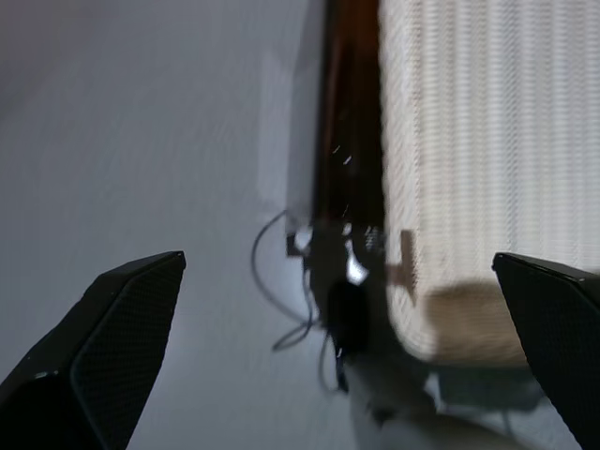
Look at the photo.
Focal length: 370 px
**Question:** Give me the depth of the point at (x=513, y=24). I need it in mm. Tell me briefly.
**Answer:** The depth of the point at (x=513, y=24) is 287 mm.

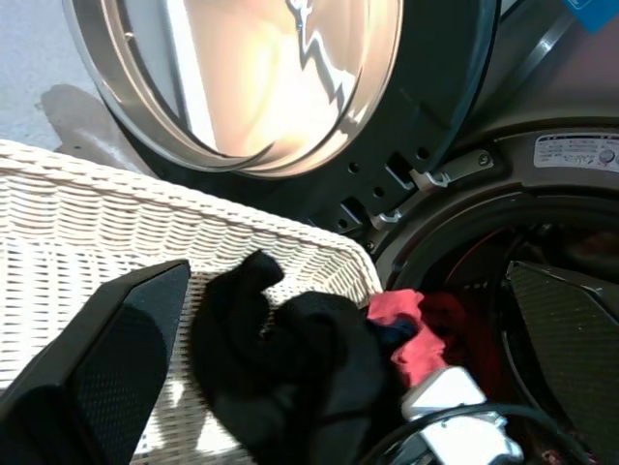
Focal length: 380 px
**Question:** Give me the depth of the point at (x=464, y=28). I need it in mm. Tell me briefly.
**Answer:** The depth of the point at (x=464, y=28) is 248 mm.

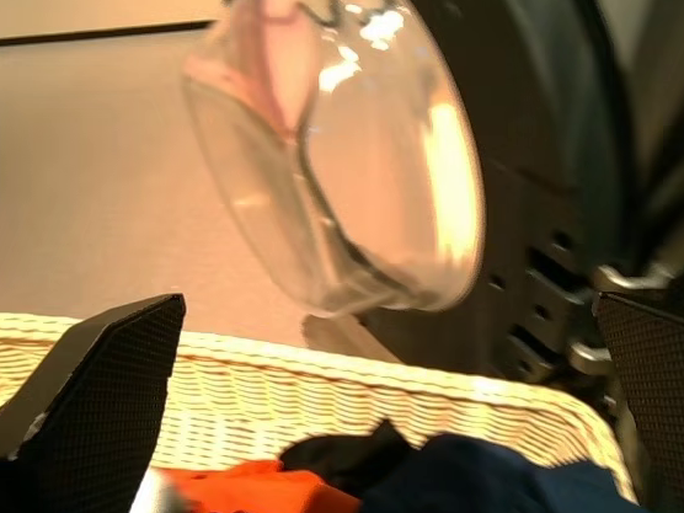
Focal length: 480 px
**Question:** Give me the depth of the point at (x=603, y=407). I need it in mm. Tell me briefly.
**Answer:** The depth of the point at (x=603, y=407) is 277 mm.

